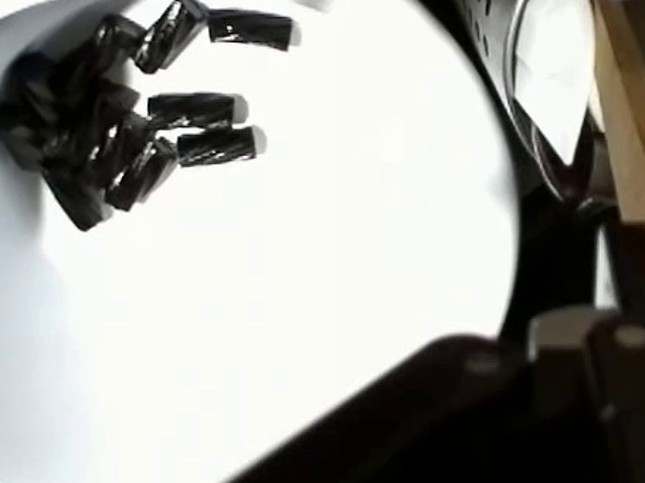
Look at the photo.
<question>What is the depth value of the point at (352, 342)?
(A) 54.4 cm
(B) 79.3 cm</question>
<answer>A</answer>
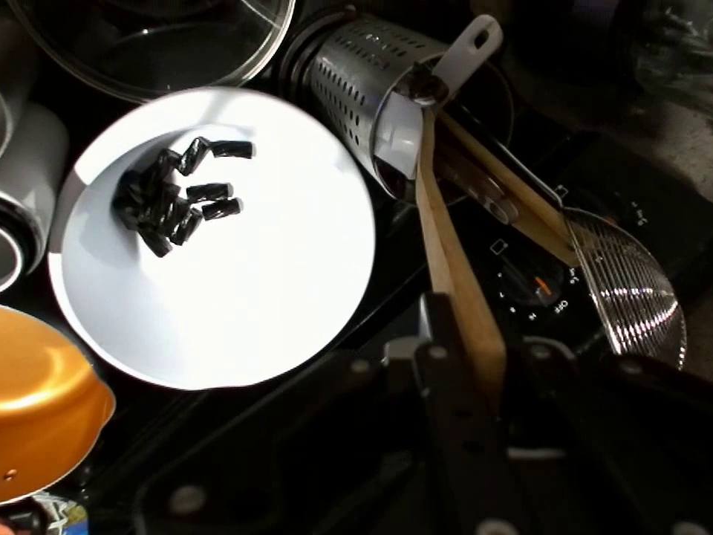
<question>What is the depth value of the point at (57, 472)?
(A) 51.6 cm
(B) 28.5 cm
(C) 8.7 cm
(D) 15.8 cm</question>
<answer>A</answer>
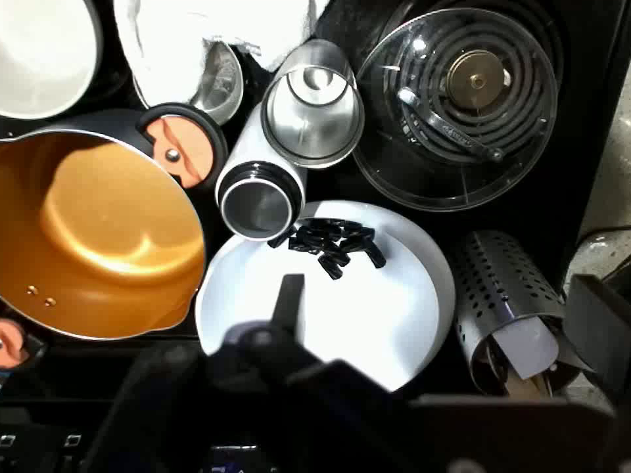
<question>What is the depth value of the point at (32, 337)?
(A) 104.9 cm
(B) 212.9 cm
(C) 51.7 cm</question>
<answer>C</answer>
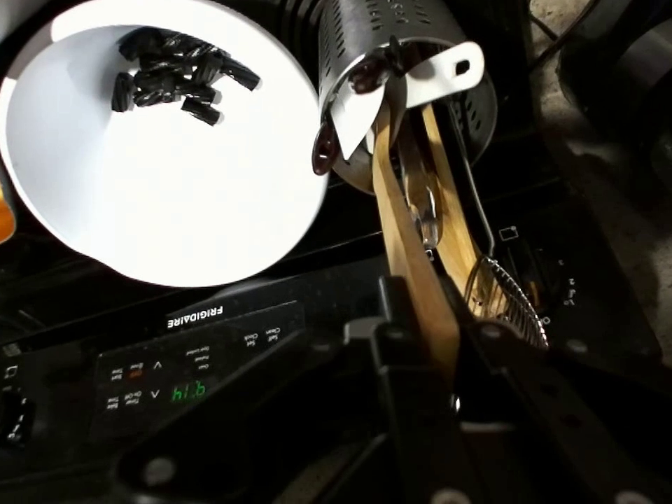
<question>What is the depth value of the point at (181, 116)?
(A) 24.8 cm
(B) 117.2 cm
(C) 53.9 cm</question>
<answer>C</answer>
